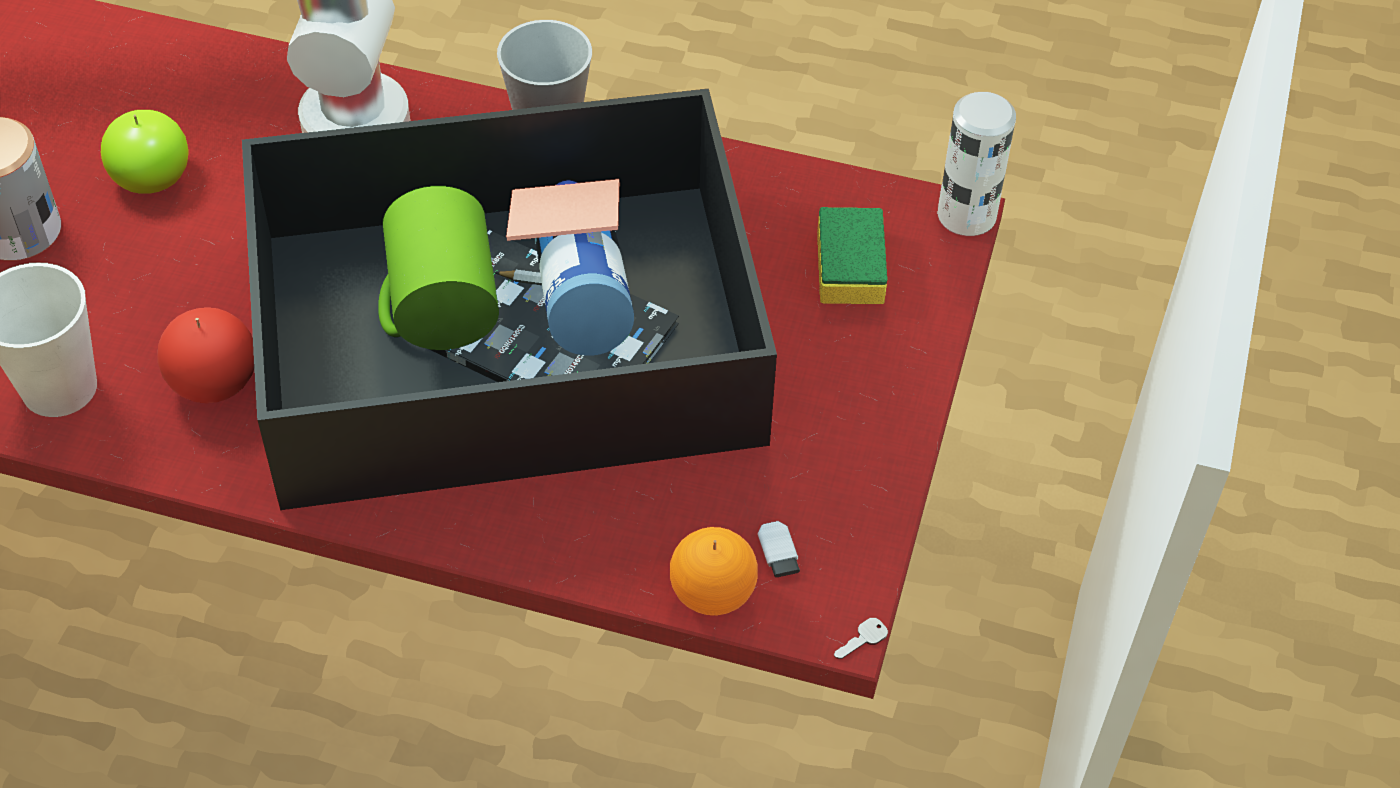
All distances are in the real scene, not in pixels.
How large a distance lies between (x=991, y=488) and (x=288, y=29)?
47.41 inches

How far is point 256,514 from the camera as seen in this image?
1.632 m

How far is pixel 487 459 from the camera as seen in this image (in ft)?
5.349

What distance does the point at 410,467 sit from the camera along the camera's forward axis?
1.621 meters

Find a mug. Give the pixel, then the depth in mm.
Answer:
[438,270], 1655 mm

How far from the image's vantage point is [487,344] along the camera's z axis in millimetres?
1726

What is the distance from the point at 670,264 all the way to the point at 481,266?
0.642ft

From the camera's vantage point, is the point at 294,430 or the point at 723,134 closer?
the point at 294,430

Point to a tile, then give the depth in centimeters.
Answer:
[564, 210], 170.1 centimeters

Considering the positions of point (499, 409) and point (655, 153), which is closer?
point (499, 409)

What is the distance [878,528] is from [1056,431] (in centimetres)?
87.5

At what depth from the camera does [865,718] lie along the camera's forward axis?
2.216m

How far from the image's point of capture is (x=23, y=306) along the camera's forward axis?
5.480 ft

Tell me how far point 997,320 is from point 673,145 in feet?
2.841

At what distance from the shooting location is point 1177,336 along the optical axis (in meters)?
1.681

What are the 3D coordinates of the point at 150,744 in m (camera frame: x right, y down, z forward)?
(-0.587, 0.374, 2.181)

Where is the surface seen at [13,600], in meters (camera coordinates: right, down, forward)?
(-0.769, 0.231, 2.287)

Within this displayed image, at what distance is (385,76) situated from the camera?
1892 mm

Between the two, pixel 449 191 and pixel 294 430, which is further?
pixel 449 191
